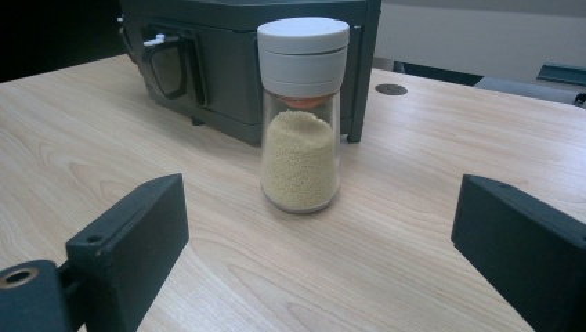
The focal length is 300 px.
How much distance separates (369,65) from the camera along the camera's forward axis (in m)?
0.300

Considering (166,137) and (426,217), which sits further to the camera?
(166,137)

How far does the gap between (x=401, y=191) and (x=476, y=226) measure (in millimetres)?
204

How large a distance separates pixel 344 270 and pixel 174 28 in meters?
0.302

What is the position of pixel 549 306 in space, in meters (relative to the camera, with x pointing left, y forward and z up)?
(-0.059, 0.069, -0.032)

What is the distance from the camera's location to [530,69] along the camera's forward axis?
129.7 cm

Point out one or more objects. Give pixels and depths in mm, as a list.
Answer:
- grain jar (301, 115): 214 mm

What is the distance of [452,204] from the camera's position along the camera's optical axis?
27.2cm

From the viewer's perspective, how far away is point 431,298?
0.198 metres

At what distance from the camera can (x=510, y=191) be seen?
82 mm

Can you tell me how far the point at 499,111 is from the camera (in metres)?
0.437

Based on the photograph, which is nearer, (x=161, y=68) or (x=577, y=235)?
(x=577, y=235)

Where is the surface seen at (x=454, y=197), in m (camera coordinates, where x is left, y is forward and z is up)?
(-0.153, 0.281, -0.028)

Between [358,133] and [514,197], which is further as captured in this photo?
[358,133]

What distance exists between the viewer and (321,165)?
0.237 m

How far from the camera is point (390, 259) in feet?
0.733

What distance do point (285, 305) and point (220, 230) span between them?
86 mm

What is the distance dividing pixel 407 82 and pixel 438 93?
6.2 cm
